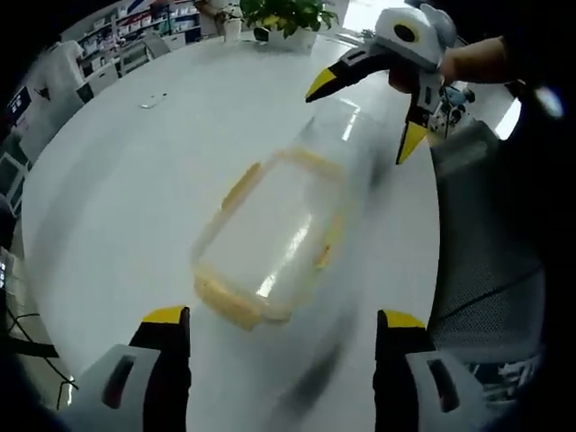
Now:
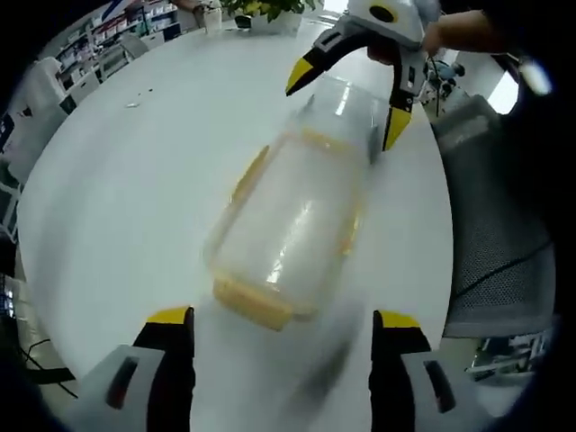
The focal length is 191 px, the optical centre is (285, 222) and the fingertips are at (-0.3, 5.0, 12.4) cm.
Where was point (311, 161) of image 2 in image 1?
[301, 181]
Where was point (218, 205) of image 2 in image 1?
[210, 210]
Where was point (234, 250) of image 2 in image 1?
[217, 254]
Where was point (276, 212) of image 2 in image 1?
[261, 224]
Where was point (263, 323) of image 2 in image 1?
[237, 323]
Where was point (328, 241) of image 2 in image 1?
[306, 254]
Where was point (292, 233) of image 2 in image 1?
[274, 243]
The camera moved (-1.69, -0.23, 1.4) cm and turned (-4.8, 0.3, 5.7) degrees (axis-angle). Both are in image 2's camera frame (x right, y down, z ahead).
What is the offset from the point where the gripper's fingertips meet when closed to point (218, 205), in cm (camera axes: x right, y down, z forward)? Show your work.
Same point in image 1: (210, 210)
Lens distortion: too large to triangulate
Depth ≈ 17.0 cm
Right of the camera ≈ -6.3 cm
Down from the camera ≈ -1.6 cm
From the fingertips = (right, down, depth) - fingertips = (-6.3, -1.6, 17.0) - (-0.3, 5.0, 12.4) = (-6.0, -6.6, 4.6) cm
Between the fingers? no
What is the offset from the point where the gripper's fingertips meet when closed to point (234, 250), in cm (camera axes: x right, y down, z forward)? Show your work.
Same point in image 1: (217, 254)
Lens distortion: too large to triangulate
Depth ≈ 15.6 cm
Right of the camera ≈ -4.3 cm
Down from the camera ≈ 2.4 cm
From the fingertips = (right, down, depth) - fingertips = (-4.3, 2.4, 15.6) - (-0.3, 5.0, 12.4) = (-4.0, -2.6, 3.2) cm
Between the fingers? no
